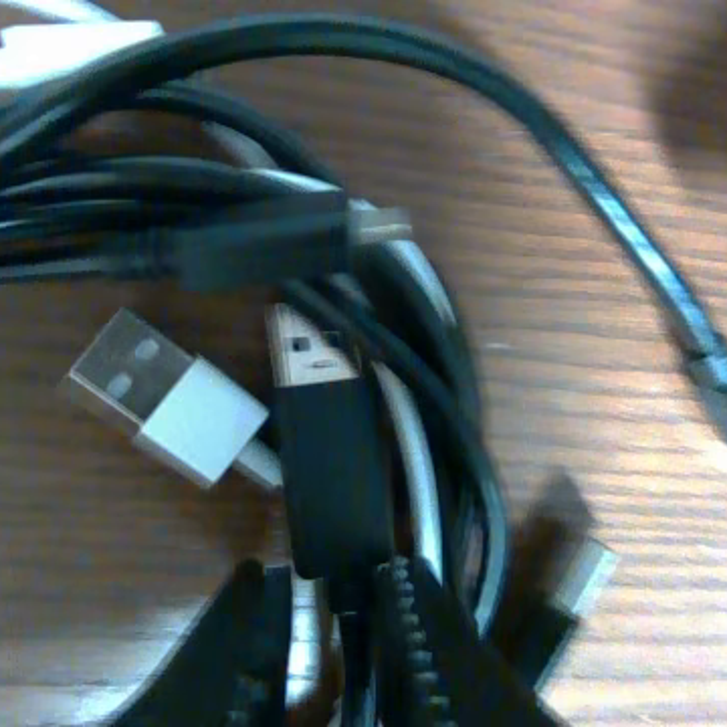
The lateral correction needed for the white USB plug @ <138, 382> is to the left.
In the wrist camera frame, the gripper points at the white USB plug @ <138, 382> by going up.
